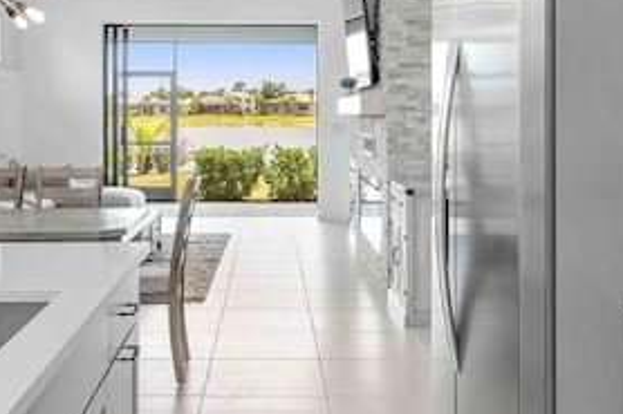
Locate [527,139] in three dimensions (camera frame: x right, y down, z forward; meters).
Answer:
(0.48, -0.15, 1.88)

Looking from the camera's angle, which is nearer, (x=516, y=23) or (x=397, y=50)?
(x=516, y=23)

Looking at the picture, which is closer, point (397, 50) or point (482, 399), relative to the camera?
point (482, 399)

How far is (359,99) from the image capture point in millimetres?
6920

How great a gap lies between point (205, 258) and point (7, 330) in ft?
19.6

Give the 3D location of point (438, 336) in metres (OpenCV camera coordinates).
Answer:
(0.40, 0.40, 2.71)

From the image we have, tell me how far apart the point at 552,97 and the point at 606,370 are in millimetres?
623

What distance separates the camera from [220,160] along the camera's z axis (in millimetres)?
11411

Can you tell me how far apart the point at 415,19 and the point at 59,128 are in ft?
19.9

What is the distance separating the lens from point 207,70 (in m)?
11.1

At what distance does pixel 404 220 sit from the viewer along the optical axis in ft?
17.7

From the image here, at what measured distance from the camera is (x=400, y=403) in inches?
158

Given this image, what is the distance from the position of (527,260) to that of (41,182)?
11.8 ft

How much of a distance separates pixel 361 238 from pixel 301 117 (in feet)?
12.7

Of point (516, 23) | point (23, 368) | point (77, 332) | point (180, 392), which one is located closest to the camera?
point (23, 368)

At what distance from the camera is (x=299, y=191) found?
37.8 feet

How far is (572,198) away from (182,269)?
9.34 ft

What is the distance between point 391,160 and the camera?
6.08m

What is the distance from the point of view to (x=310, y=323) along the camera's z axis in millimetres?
5434

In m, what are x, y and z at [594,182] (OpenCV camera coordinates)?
(0.64, -0.06, 1.90)

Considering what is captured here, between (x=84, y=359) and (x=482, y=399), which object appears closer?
(x=84, y=359)

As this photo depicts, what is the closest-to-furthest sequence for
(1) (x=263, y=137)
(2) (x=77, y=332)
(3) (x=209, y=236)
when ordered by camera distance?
1. (2) (x=77, y=332)
2. (3) (x=209, y=236)
3. (1) (x=263, y=137)

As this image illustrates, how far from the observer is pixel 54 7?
10460 millimetres
